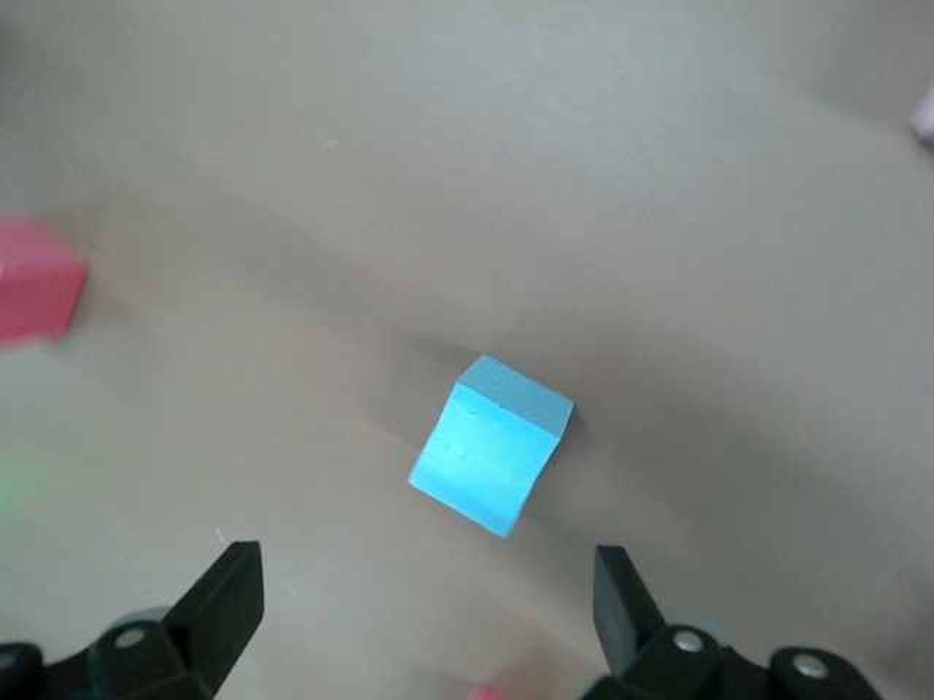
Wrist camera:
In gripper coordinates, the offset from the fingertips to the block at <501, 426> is three centimetres to the right, one centimetre up and eleven centimetres forward.
